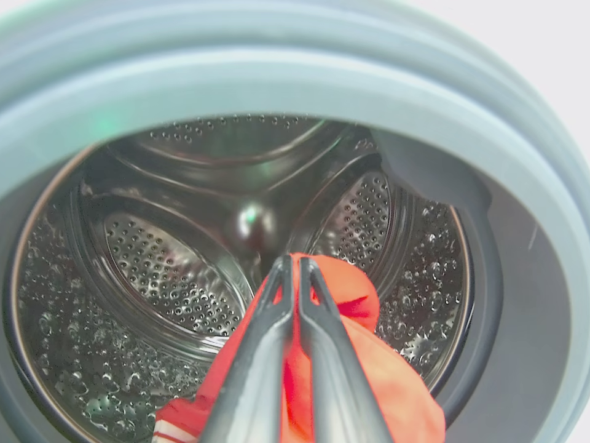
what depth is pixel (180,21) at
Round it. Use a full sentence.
Looking through the camera, pixel (180,21) is about 6 cm away.
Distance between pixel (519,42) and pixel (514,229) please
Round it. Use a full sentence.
In the real scene, pixel (519,42) and pixel (514,229) are separated by 7 cm, point to point.
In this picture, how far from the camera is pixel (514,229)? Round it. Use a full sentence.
From where the picture was taken, pixel (514,229) is about 11 cm away.
